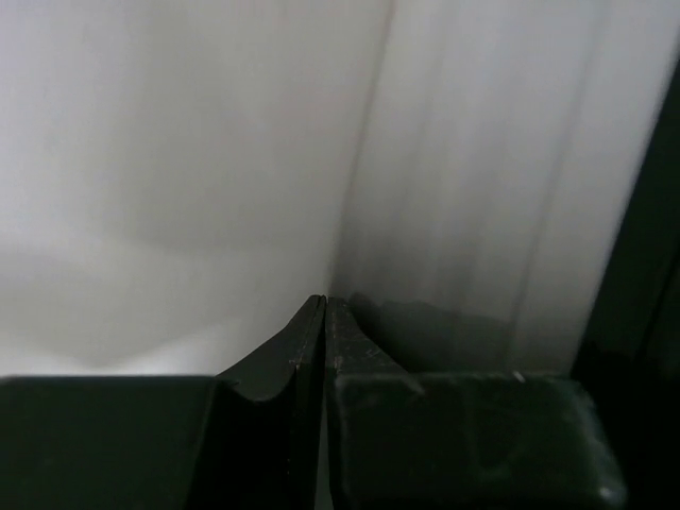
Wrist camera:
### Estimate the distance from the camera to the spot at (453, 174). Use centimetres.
~13.0 centimetres

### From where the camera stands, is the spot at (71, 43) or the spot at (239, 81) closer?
the spot at (71, 43)

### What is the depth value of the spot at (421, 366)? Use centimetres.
~13.9 centimetres

